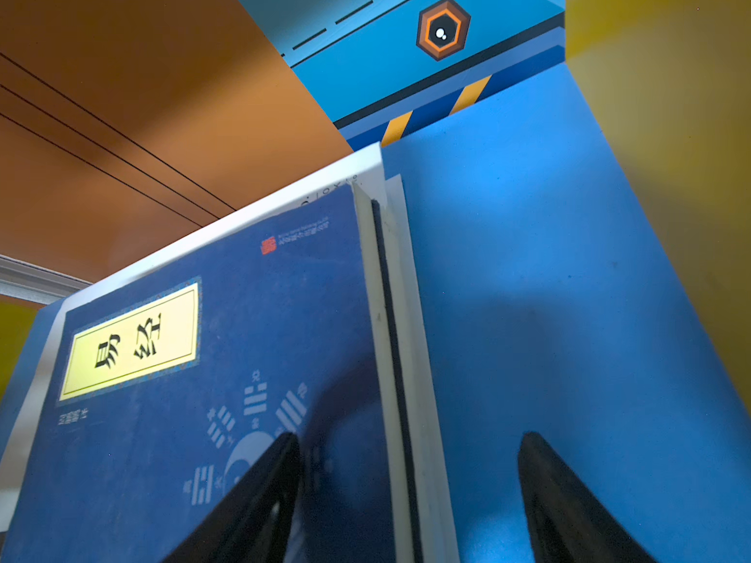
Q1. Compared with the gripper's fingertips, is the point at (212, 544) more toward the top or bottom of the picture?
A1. The point at (212, 544) is nearer the bottom of the picture than the gripper's fingertips.

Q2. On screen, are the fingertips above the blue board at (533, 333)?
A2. No.

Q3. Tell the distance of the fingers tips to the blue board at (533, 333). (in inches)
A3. 2.5 in, roughly.

